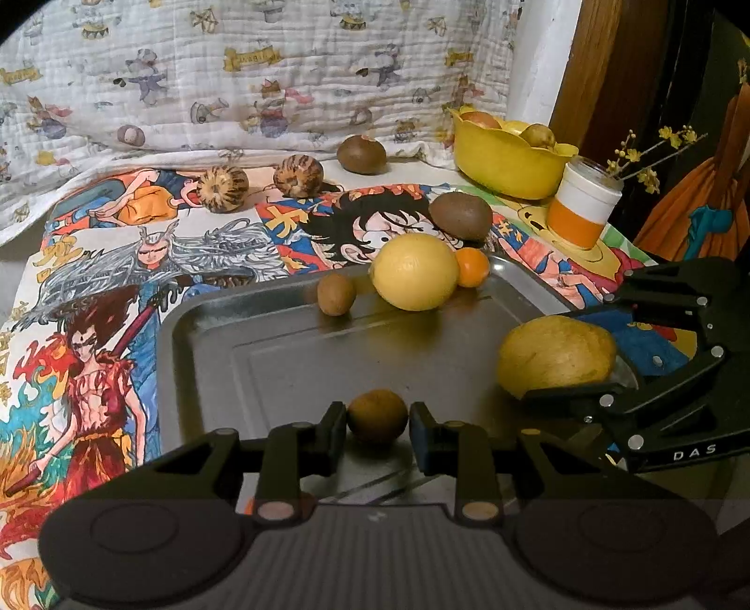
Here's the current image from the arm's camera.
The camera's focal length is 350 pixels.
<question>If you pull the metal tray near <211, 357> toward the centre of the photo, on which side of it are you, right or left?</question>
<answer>right</answer>
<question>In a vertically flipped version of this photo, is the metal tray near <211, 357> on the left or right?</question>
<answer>left</answer>
